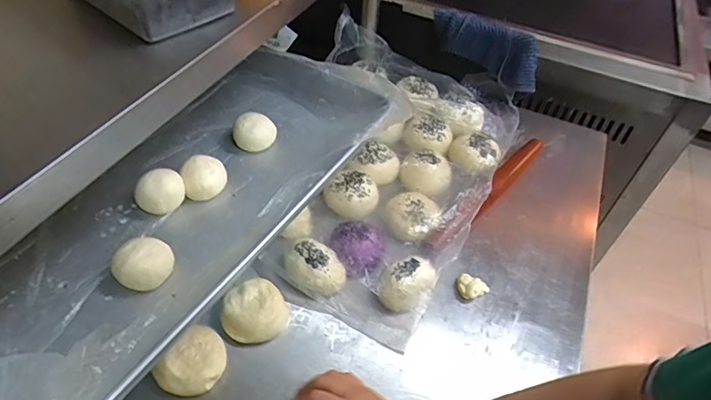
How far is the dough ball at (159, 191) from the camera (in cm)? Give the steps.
Endpoints: (133, 191), (185, 191)
Real size ≈ 5.9 cm
Size in the image = 185 - 133 = 52 px
Focal length ≈ 470 px
Distance from the camera = focal length × real size / size in the image = 470 × 5.9 / 52 = 53.3 cm
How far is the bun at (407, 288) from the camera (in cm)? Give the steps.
Endpoints: (377, 287), (434, 287)
Real size ≈ 7.6 cm
Size in the image = 434 - 377 = 57 px
Distance from the camera = focal length × real size / size in the image = 470 × 7.6 / 57 = 62.7 cm
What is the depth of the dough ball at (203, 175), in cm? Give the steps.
Endpoints: (179, 174), (227, 174)
Real size ≈ 5.7 cm
Size in the image = 227 - 179 = 48 px
Distance from the camera = focal length × real size / size in the image = 470 × 5.7 / 48 = 55.8 cm
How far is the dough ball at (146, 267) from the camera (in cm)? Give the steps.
Endpoints: (109, 264), (174, 264)
Real size ≈ 6.5 cm
Size in the image = 174 - 109 = 65 px
Distance from the camera = focal length × real size / size in the image = 470 × 6.5 / 65 = 47.0 cm
